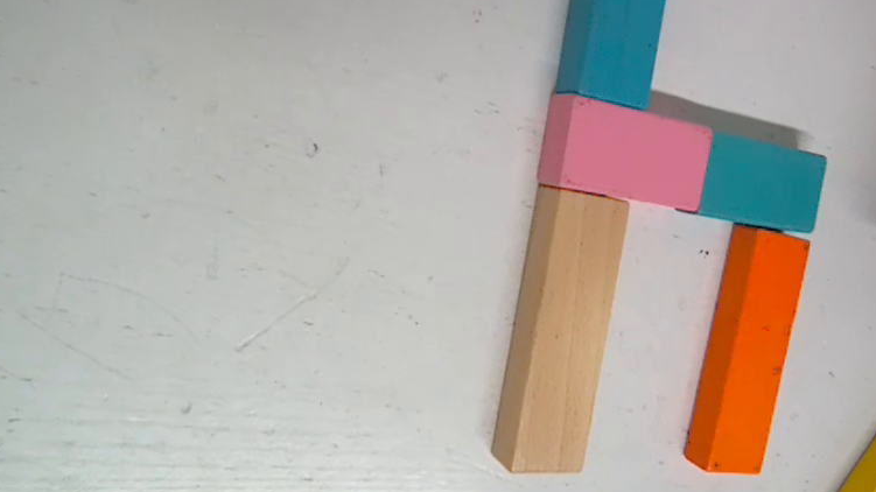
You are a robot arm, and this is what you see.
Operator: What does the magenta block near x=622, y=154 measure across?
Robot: 3cm
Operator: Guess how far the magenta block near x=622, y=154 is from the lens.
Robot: 26cm
